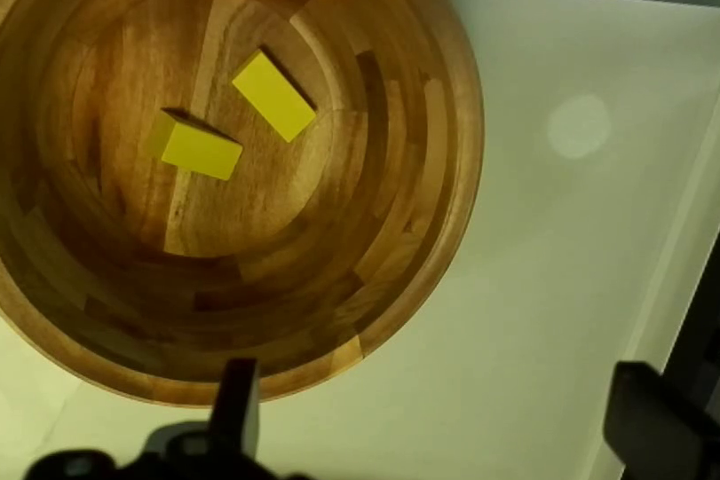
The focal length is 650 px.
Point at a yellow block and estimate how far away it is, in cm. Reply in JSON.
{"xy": [200, 153], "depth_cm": 45.7}
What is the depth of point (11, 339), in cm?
51.2
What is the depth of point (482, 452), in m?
0.73
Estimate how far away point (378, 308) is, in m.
0.44
